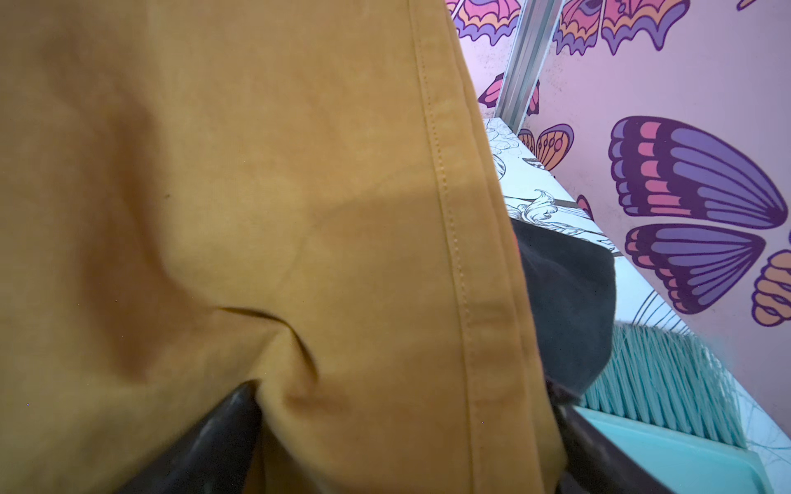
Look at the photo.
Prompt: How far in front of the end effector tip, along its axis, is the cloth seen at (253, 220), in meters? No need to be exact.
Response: 0.02 m

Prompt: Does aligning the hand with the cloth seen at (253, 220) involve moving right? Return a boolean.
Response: False

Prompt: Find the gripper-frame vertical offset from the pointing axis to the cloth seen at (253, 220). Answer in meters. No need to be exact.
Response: Up 0.05 m

